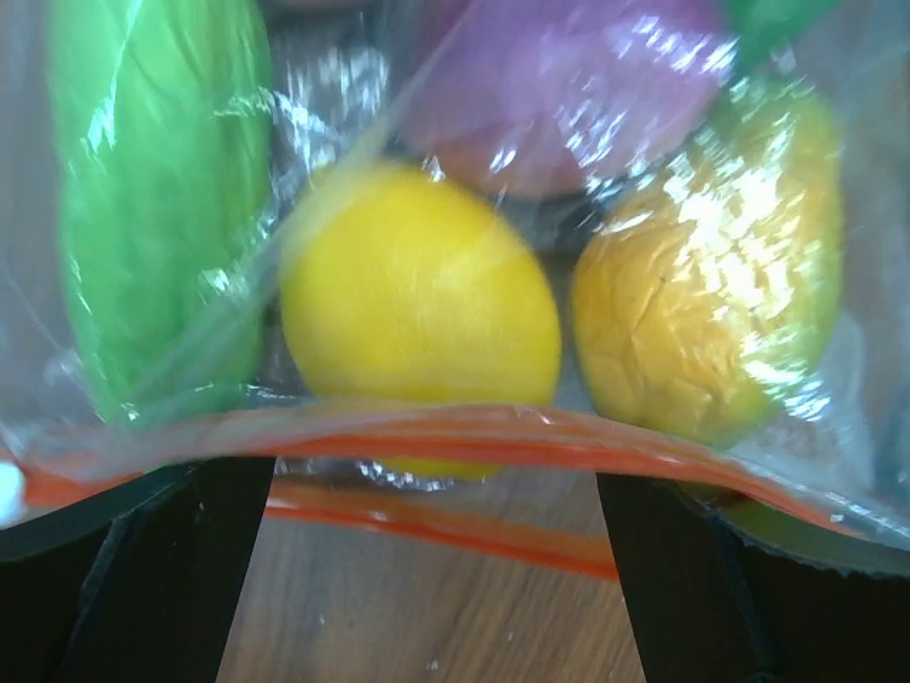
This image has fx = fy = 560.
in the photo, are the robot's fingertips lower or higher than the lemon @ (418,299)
lower
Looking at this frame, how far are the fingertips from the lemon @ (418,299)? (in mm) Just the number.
42
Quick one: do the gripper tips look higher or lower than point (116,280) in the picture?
lower
